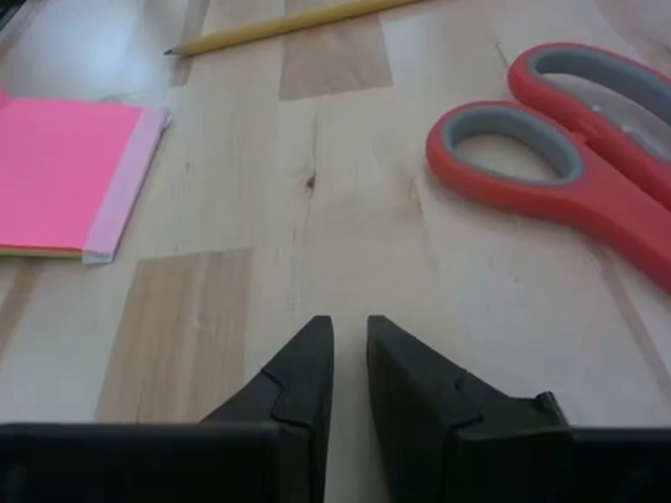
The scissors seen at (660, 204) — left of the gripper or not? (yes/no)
No

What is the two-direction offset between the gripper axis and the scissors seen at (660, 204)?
Right by 78 millimetres and up by 28 millimetres

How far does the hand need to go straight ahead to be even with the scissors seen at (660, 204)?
14 millimetres

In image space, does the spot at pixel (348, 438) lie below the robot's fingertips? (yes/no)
Yes

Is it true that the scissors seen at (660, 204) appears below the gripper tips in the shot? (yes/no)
No

